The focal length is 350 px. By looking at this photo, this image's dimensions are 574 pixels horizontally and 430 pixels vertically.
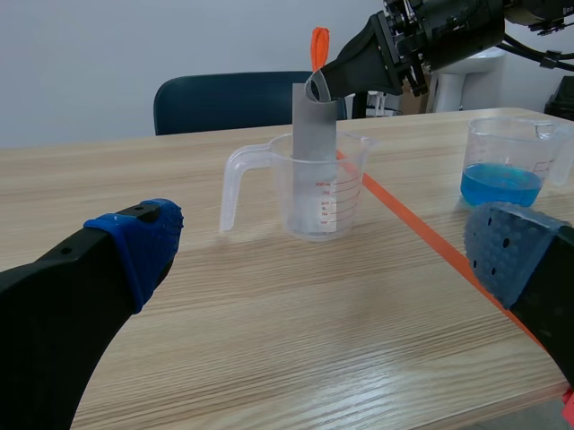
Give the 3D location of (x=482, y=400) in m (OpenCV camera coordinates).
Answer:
(0.109, 0.102, 0.198)

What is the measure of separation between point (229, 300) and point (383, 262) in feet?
0.451

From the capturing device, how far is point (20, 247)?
333 mm

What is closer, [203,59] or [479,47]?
[479,47]

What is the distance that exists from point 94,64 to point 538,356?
149.6cm

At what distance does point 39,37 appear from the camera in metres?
1.153

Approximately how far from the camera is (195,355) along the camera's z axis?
22.6 centimetres

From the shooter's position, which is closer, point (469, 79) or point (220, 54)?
point (220, 54)

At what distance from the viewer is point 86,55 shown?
1233 mm

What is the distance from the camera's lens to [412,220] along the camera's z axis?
374 mm

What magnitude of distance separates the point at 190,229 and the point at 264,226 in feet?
0.246

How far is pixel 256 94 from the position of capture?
82.5cm

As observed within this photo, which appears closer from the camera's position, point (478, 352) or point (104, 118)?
point (478, 352)

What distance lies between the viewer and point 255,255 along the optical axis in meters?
0.322

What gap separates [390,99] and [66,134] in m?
2.101

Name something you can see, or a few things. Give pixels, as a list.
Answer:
- beaker (309, 192)

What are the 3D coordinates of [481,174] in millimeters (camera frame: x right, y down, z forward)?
(204, -50, 374)

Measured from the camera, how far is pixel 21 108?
1222 millimetres
